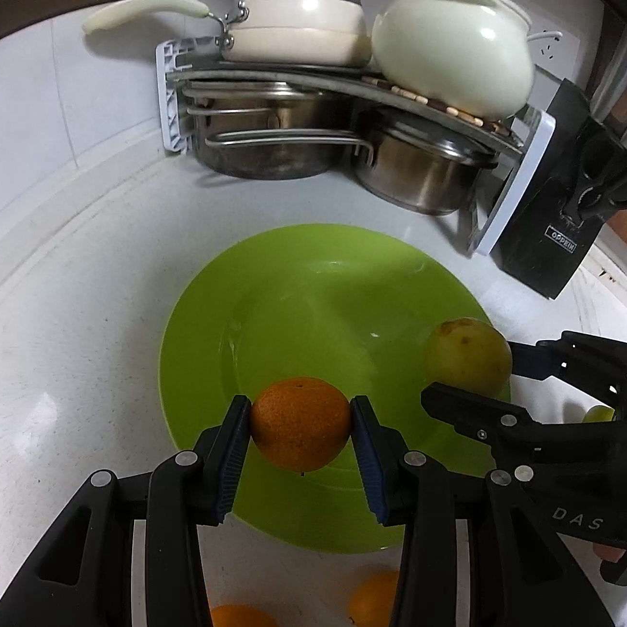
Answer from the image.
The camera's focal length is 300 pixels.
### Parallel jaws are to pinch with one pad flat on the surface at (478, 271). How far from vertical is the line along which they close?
Approx. 0 deg

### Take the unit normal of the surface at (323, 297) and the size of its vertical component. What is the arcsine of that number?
Approx. 89 deg

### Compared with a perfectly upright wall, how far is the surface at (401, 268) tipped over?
Approx. 68 deg

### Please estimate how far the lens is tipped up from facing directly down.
Approx. 38 deg

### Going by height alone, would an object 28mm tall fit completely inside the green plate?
No

